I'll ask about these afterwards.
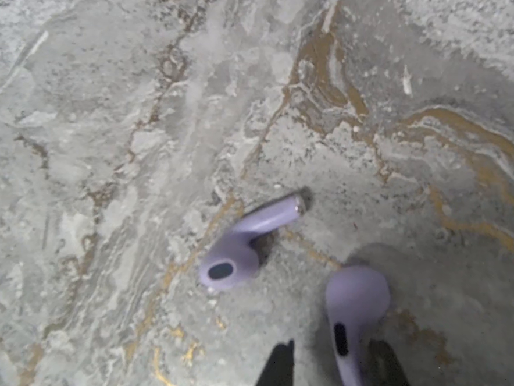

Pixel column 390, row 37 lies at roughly eleven centimetres from the camera.
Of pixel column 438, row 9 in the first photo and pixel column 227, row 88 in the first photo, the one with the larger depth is pixel column 227, row 88 in the first photo.
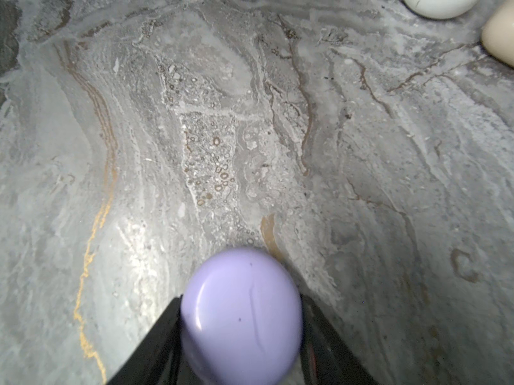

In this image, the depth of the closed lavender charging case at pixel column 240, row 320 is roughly eight centimetres.
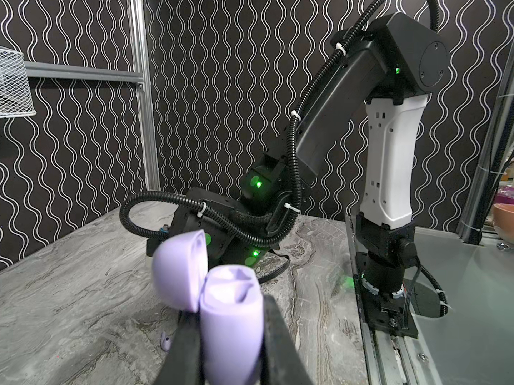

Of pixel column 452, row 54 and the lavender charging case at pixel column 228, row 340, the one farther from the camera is pixel column 452, row 54.
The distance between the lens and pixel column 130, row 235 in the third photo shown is sixty-two centimetres.
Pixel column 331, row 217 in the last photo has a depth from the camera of eighty-one centimetres.
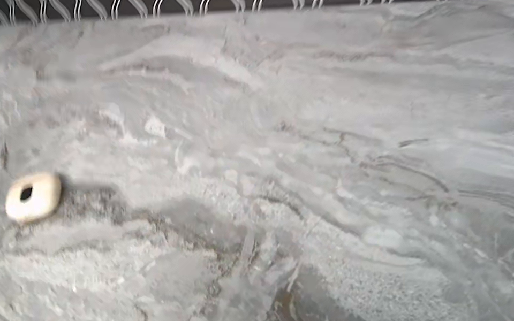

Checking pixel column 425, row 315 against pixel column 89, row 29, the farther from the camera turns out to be pixel column 89, row 29.
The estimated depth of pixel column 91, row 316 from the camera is twenty-five centimetres.
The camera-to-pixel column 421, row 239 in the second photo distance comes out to eleven centimetres.
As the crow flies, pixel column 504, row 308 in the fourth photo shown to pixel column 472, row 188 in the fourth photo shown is nine centimetres.
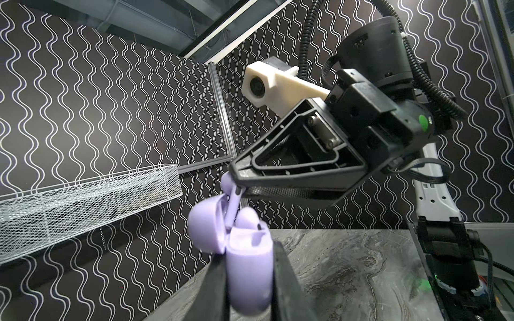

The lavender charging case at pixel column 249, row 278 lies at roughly seven centimetres from the camera.
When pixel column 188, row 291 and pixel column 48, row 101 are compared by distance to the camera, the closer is pixel column 48, row 101.
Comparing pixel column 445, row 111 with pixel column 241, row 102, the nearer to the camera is pixel column 445, row 111.
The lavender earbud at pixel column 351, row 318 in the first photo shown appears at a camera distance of ten centimetres.
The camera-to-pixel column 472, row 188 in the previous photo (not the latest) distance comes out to thirty-one centimetres.
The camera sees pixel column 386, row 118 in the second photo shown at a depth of thirteen centimetres.
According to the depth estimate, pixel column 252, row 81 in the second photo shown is fourteen centimetres from the camera.
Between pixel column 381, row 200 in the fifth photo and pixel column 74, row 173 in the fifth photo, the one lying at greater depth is pixel column 381, row 200 in the fifth photo.
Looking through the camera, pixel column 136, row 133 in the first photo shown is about fourteen centimetres away.
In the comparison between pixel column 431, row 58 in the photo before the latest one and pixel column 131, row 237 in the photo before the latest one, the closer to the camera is pixel column 131, row 237 in the photo before the latest one.
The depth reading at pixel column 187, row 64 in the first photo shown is thirteen centimetres.
